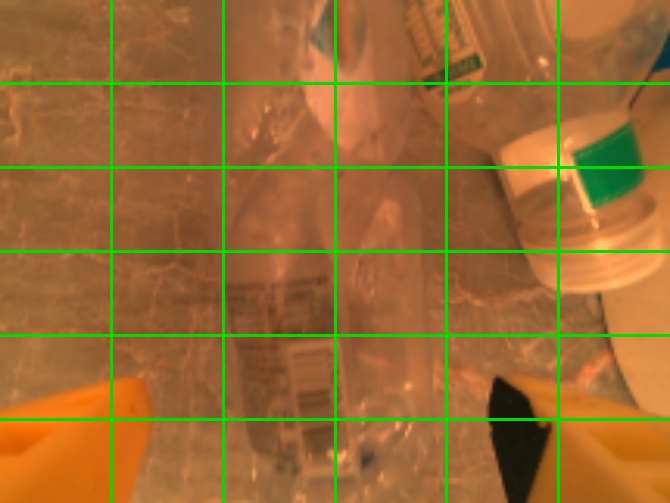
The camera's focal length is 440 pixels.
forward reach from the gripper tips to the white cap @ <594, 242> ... 5.2 cm
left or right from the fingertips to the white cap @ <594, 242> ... right
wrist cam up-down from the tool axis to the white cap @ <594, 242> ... 1.3 cm up
